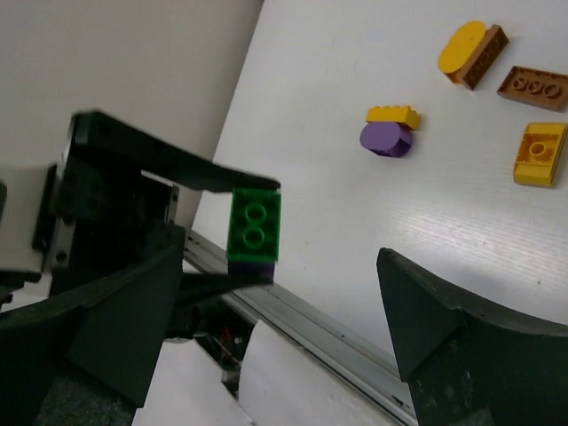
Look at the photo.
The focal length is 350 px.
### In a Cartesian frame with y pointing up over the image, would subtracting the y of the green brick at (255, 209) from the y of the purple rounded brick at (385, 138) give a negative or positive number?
Positive.

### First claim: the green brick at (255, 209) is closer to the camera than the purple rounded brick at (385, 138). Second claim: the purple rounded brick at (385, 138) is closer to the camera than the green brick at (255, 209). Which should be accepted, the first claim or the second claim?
The first claim.

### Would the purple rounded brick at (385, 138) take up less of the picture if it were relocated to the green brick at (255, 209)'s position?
No.

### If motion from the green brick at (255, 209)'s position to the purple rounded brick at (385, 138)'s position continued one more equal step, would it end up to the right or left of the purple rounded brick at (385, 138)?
Right.

